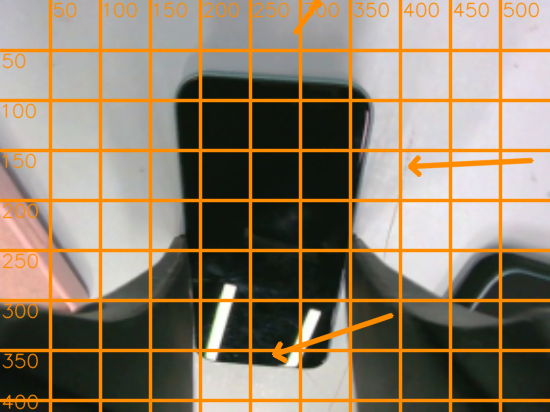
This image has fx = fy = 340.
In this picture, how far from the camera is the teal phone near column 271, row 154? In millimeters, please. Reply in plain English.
The teal phone near column 271, row 154 appears at a camera distance of 129 millimetres.
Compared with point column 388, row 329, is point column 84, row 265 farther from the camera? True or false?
True.
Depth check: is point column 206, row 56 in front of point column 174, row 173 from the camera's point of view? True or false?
True.
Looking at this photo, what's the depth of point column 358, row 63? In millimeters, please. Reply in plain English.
The distance from the camera to point column 358, row 63 comes out to 122 millimetres.
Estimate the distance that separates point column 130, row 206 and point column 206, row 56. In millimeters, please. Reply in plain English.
The real-world distance between point column 130, row 206 and point column 206, row 56 is approximately 72 millimetres.
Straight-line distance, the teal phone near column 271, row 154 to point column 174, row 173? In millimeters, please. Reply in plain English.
The vector from the teal phone near column 271, row 154 to point column 174, row 173 has a length of 43 millimetres.
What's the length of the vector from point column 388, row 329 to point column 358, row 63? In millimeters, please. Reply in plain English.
A straight line from point column 388, row 329 to point column 358, row 63 would be 92 millimetres long.
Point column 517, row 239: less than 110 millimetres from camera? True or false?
False.
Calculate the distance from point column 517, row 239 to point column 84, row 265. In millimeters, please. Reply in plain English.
The direct distance between point column 517, row 239 and point column 84, row 265 works out to 207 millimetres.
